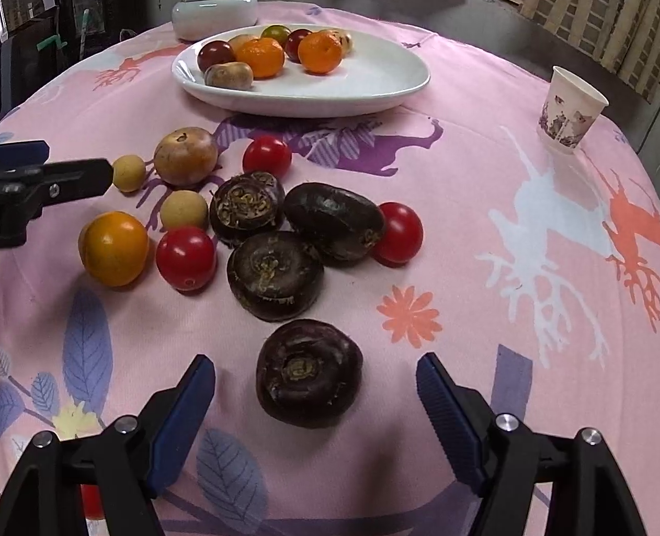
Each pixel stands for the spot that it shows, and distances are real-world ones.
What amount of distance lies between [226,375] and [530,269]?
18.3 centimetres

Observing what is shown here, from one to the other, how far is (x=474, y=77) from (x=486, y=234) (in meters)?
0.299

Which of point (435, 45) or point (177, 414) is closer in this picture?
point (177, 414)

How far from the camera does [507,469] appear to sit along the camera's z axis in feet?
0.179

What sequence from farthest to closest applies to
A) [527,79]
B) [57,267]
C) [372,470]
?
[527,79] > [57,267] > [372,470]

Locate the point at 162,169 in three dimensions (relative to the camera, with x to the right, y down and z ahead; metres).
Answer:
(-0.101, -0.060, 0.170)

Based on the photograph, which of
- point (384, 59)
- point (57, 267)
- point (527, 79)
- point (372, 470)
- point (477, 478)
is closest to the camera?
point (477, 478)

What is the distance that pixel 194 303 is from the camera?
14.5 centimetres

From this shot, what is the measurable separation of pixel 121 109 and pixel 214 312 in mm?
257

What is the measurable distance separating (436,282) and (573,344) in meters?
0.097

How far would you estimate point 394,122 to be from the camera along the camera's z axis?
0.252 meters

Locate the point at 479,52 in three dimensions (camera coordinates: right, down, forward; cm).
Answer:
(26.5, -37.7, 42.6)

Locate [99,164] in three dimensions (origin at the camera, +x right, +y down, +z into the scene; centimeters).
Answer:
(-10.6, -4.9, 11.5)

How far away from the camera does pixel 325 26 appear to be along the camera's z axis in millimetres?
339

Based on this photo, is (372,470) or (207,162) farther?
(207,162)

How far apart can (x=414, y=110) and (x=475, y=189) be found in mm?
113

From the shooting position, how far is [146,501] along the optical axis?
4.6 cm

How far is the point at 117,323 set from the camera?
13.4 cm

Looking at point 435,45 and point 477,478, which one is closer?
point 477,478

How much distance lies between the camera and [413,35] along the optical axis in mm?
417

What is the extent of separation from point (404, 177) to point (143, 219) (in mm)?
172

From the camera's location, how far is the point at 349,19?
1.456 feet

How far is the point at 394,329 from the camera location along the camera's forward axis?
147 mm
